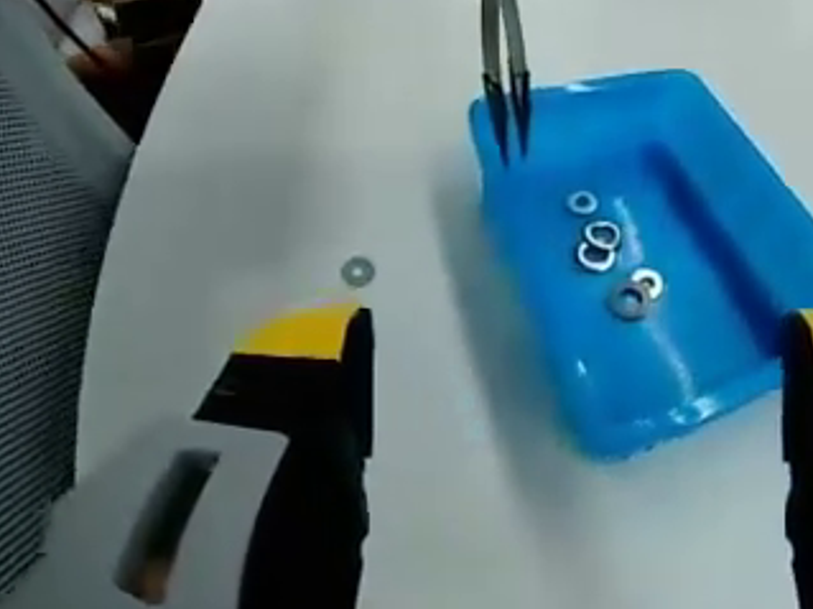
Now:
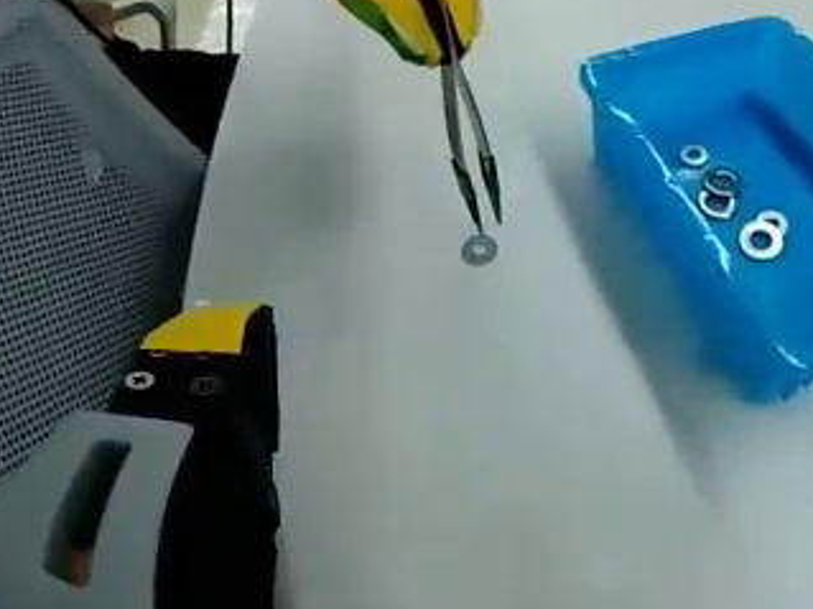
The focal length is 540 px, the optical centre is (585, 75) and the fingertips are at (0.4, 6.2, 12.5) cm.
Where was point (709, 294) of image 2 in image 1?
[564, 350]
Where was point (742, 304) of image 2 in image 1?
[595, 364]
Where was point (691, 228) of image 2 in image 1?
[562, 279]
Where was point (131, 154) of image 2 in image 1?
[64, 141]
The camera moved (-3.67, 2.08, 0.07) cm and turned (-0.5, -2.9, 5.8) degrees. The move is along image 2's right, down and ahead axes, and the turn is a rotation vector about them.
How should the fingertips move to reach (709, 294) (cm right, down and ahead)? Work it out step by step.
In image 1: (564, 350)
Lens distortion: too large to triangulate
Depth by eye ~ 17.8 cm
Right of the camera ~ 4.5 cm
Down from the camera ~ 7.8 cm
From the fingertips = (right, down, depth) - fingertips = (4.5, 7.8, 17.8) - (0.4, 6.2, 12.5) = (4.1, 1.6, 5.3) cm
If I closed now, would that point be between the fingertips? no
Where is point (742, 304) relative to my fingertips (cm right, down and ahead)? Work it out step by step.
In image 1: (595, 364)
Lens distortion: too large to triangulate
Depth by eye ~ 15.4 cm
Right of the camera ~ 5.0 cm
Down from the camera ~ 7.2 cm
From the fingertips = (right, down, depth) - fingertips = (5.0, 7.2, 15.4) - (0.4, 6.2, 12.5) = (4.6, 1.0, 2.9) cm
If I closed now, would that point be between the fingertips? no
